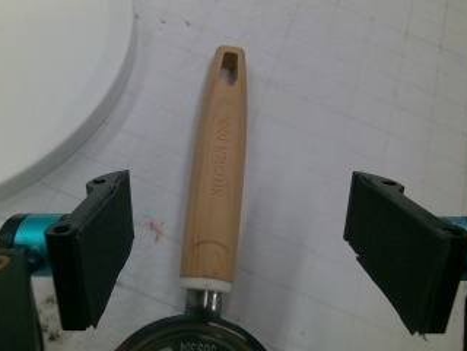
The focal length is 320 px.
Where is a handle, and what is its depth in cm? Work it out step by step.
Location: (218, 167)
Opposite edges: (193, 165), (242, 171)
Apparent size = √((242 − 193)² + (171 − 165)²) = 49 px
Actual size ≈ 2.2 cm
Distance = focal length × actual size / apparent size = 320 × 2.2 / 49 = 14.4 cm
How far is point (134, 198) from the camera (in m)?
0.145
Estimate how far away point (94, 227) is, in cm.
7.3
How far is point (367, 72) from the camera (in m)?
0.188
